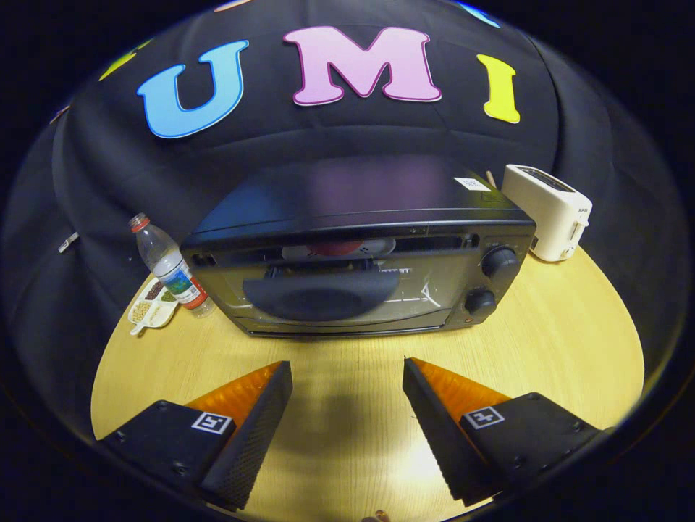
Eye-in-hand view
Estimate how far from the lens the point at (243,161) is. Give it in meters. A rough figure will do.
about 0.55 meters

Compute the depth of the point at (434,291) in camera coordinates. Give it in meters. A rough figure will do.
about 0.19 meters

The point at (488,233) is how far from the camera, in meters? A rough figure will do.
about 0.15 meters

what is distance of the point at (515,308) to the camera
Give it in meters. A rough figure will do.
about 0.28 meters

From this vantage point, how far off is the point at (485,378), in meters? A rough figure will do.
about 0.21 meters

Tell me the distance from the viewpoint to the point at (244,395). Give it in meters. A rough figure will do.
about 0.09 meters

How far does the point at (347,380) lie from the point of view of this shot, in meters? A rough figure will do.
about 0.23 meters

